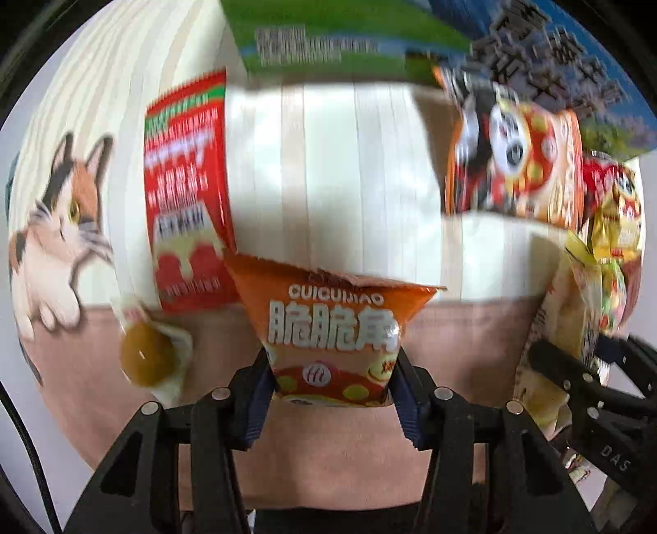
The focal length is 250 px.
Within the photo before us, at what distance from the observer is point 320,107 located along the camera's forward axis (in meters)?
0.127

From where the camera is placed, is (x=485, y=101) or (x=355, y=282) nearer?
(x=355, y=282)

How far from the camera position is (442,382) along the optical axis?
0.510 ft

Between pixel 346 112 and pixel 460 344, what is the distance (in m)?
0.164

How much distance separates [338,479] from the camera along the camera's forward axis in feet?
0.572

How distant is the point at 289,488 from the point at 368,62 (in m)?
0.330

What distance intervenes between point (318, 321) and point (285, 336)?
13 millimetres

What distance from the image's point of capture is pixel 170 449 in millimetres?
55

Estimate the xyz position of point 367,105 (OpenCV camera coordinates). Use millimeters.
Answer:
(19, -107, 128)

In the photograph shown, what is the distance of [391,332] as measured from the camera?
84mm

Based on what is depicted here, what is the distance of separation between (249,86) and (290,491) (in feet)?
1.052

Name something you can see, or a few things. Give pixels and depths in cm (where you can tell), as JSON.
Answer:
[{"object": "striped cat-print blanket", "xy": [61, 230]}, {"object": "orange snack bag", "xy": [334, 328], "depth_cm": 8.4}]

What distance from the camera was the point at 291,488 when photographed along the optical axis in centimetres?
17.6

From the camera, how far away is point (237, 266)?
0.087m

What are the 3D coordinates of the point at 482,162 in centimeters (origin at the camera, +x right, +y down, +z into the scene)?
(9.0, -7.3, 12.7)

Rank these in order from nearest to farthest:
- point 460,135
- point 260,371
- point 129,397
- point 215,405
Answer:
point 215,405 → point 260,371 → point 460,135 → point 129,397

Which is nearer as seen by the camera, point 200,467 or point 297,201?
point 200,467

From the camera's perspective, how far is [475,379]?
15.8 centimetres
